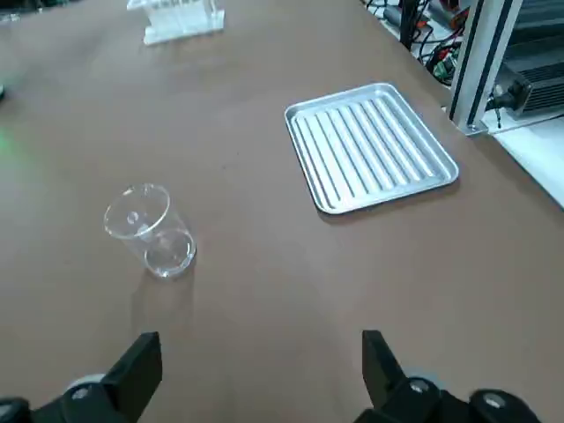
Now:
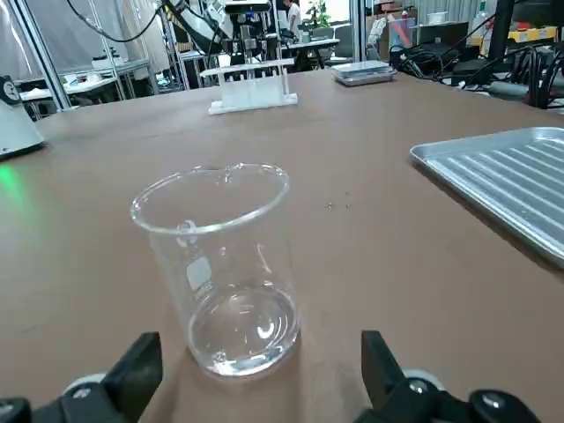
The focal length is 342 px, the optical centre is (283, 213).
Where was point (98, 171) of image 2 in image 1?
[63, 127]
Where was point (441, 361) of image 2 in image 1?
[252, 263]
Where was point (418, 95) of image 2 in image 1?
[328, 15]
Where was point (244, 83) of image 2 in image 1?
[171, 6]
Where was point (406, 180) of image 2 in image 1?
[278, 138]
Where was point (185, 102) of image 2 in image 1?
[118, 14]
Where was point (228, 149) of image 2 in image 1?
[162, 98]
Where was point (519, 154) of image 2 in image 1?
[357, 112]
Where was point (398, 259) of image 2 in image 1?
[252, 207]
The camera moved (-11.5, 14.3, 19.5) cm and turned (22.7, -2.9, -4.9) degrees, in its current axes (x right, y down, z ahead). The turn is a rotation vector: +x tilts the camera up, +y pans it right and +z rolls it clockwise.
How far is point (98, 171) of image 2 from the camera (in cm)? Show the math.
Same point in image 1: (63, 127)
Lens distortion: small
With the camera's turn undone = (63, 127) rotated by (-22.7, 2.9, 4.9) degrees = (95, 248)
Parallax in y = 248 − 171 = 77 px
Pixels from centre = 248 − 213 = 35 px
Depth = (focal length × move down − pixels from centre × move ahead) ÷ parallax = (342 × 14.3 − 35 × 19.5) ÷ 77 = (4890.6 − 682.5) ÷ 77 = 4208.1 ÷ 77 = 54.7 cm
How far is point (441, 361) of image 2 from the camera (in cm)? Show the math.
Same point in image 1: (252, 263)
Lens distortion: small
With the camera's turn undone = (252, 263) rotated by (-22.7, 2.9, 4.9) degrees = (255, 415)
Parallax in x = 255 − 441 = -186 px
Pixels from centre = 255 − 283 = -28 px
Depth = (focal length × move right − pixels from centre × move ahead) ÷ parallax = (342 × (-11.5) − (-28) × 19.5) ÷ (-186) = (-3933 − (-546)) ÷ (-186) = -3387 ÷ (-186) = 18.2 cm
